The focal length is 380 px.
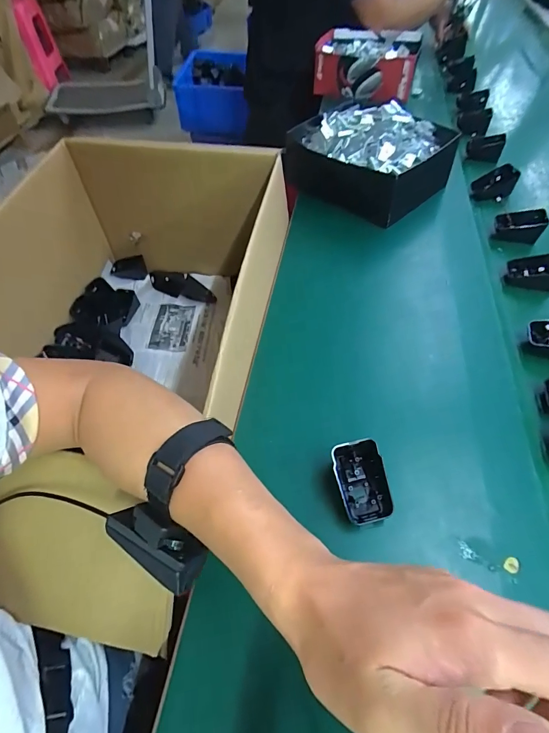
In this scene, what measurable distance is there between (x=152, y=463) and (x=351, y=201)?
534mm

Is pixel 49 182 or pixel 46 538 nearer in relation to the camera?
pixel 46 538

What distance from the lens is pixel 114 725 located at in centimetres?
33.9

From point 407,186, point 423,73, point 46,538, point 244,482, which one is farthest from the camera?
point 423,73

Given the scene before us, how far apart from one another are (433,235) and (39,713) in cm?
73.4

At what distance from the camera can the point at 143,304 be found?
0.758m

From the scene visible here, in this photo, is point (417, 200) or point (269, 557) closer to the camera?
point (269, 557)

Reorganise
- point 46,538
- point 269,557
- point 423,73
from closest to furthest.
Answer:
1. point 269,557
2. point 46,538
3. point 423,73

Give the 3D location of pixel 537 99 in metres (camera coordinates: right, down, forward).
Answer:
(0.951, -0.963, 1.365)

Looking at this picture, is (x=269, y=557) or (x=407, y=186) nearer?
(x=269, y=557)

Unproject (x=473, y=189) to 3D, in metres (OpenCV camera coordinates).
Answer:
(0.361, -0.319, 0.684)

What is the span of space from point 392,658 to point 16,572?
1.089 ft

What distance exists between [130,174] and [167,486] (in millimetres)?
629

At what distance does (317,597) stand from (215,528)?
0.069m

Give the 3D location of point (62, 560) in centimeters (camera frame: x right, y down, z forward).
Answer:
(-18.2, 16.6, 32.2)

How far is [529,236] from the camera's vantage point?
1.893 feet

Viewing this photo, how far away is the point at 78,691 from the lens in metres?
0.340

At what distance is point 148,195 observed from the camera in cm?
71.1

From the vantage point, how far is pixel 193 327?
0.728m

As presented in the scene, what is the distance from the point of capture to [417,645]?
148 millimetres

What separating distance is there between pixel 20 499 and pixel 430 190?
28.00 inches

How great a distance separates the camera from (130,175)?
0.672 metres

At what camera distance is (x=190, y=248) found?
2.431ft
